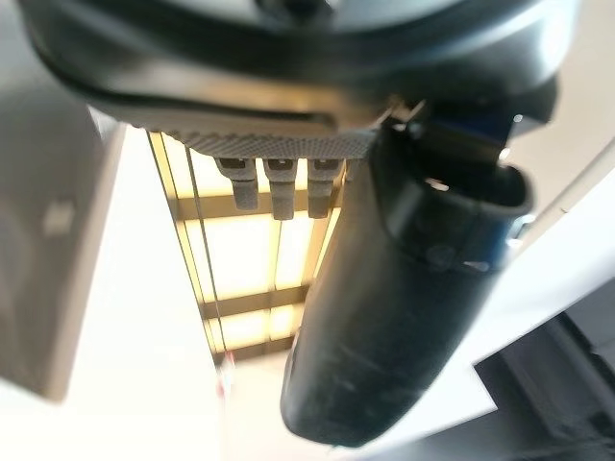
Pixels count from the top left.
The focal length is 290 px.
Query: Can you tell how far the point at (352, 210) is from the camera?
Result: 6.2 centimetres.
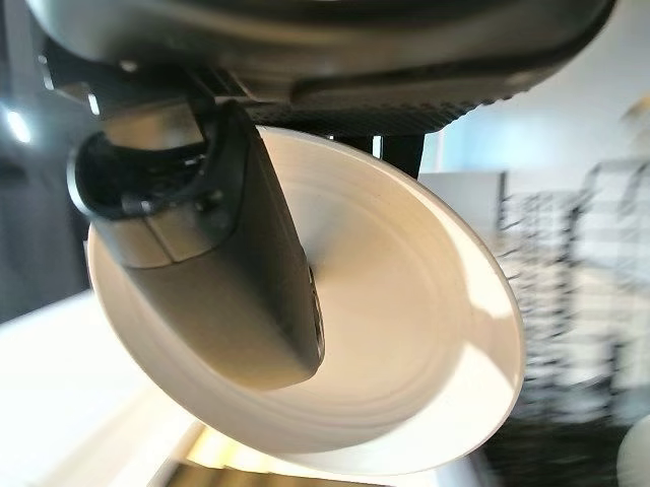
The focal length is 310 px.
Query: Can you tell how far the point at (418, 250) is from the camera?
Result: 12.3 centimetres.
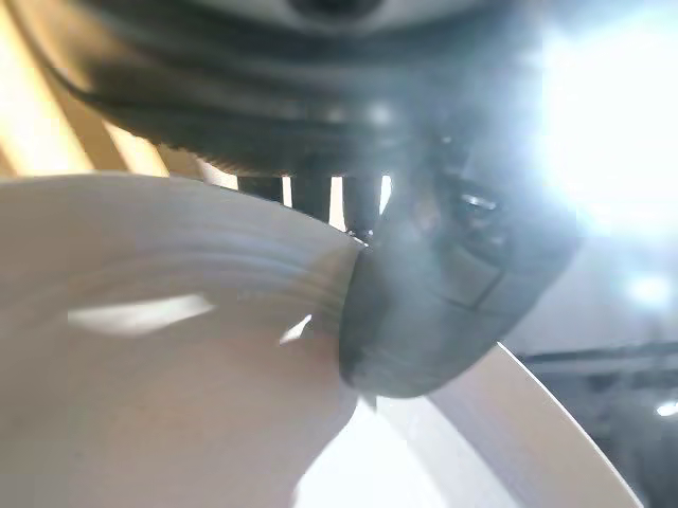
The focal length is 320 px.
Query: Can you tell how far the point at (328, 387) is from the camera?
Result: 11.0 centimetres.
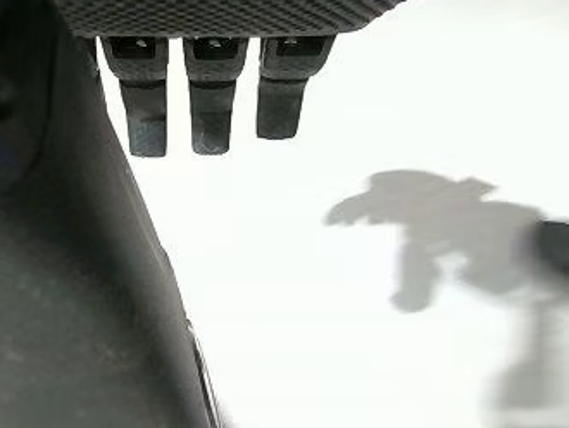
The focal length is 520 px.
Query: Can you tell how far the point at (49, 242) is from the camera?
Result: 6.1 centimetres.
